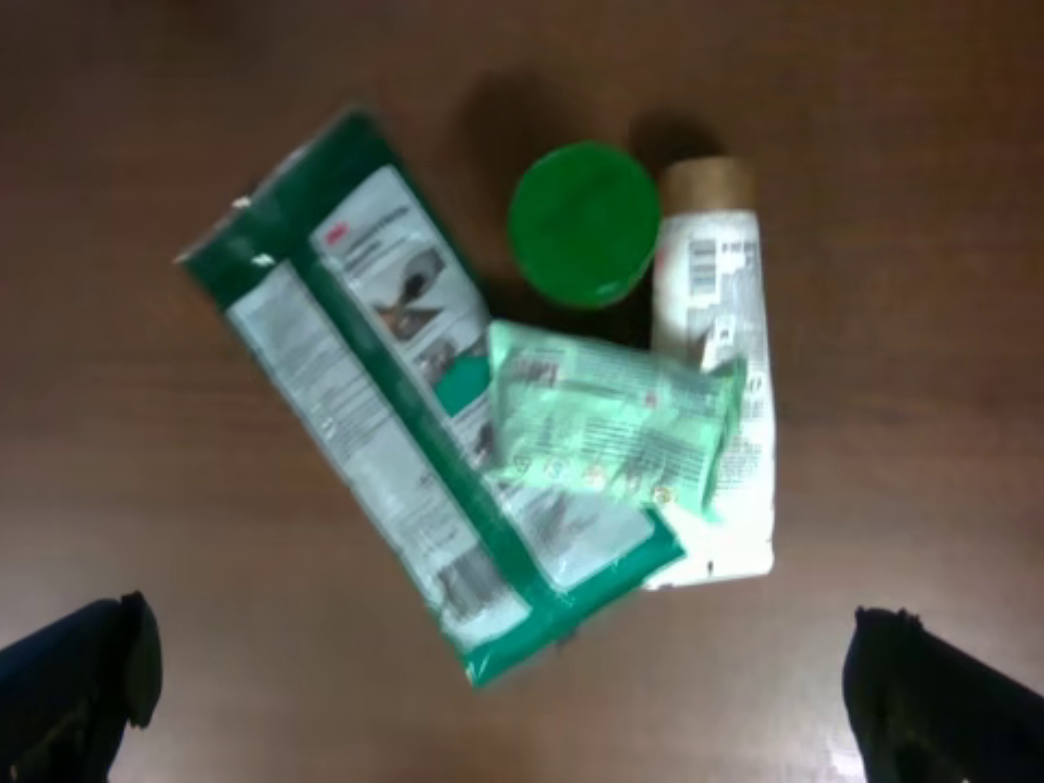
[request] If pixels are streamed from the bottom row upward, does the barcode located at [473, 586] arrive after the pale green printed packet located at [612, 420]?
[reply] No
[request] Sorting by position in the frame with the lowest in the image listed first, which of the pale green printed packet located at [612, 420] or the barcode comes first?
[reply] The barcode
